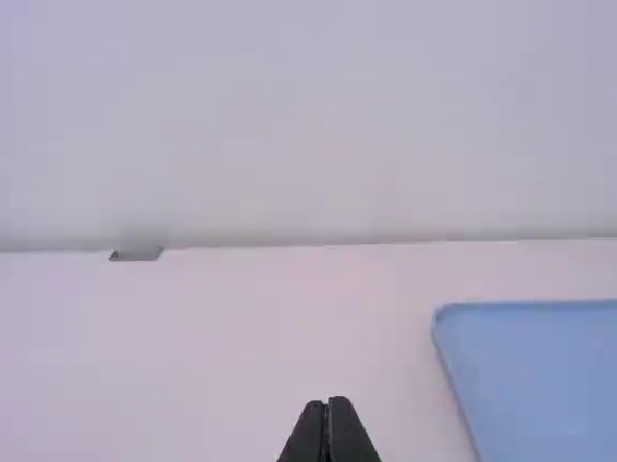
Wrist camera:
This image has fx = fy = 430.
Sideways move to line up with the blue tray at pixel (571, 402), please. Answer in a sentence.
Measured sideways from the fingers, the position of the blue tray at pixel (571, 402) is 19.4 cm to the right.

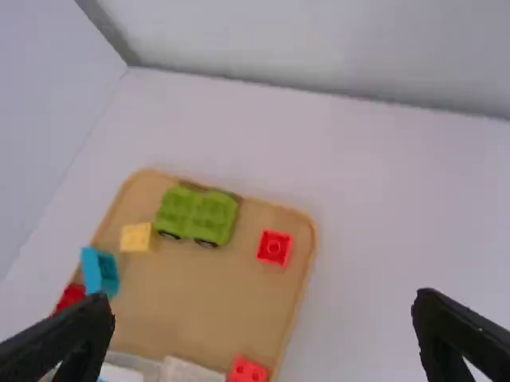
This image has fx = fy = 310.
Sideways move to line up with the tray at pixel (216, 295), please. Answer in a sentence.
Measured sideways from the fingers, the position of the tray at pixel (216, 295) is 5.0 cm to the left.

